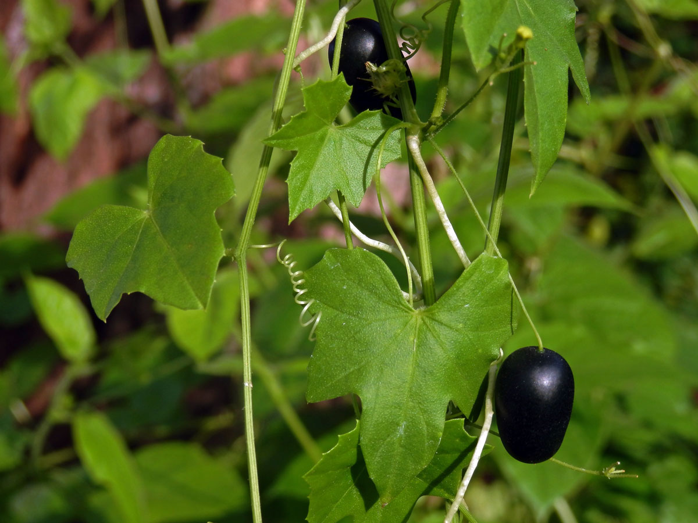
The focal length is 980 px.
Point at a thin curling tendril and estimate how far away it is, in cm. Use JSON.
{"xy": [299, 292], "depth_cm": 21.9}
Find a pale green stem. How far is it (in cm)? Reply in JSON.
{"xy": [490, 238], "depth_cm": 18.7}
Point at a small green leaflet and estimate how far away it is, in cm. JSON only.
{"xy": [403, 353], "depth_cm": 18.1}
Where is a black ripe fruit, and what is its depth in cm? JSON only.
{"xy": [533, 402], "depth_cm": 17.7}
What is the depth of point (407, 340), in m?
0.18
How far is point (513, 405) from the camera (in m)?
0.18
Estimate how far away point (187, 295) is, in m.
0.17
